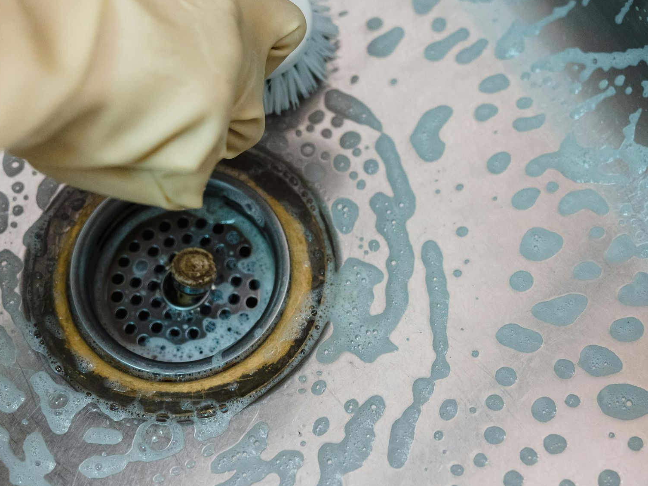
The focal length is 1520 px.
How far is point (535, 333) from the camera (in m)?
0.537
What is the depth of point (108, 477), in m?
0.522
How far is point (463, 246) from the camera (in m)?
0.555
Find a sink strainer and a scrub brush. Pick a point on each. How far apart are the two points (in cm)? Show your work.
Sink strainer: pixel (181, 287), depth ≈ 55.1 cm
Scrub brush: pixel (312, 44), depth ≈ 57.5 cm
Offset in the image plane ≈ 10.0 cm
Depth offset = 57.5 - 55.1 = 2.4 cm
Total distance = √(offset in the image plane² + depth offset²) = √(10.0² + 2.4²) = 10.3 cm
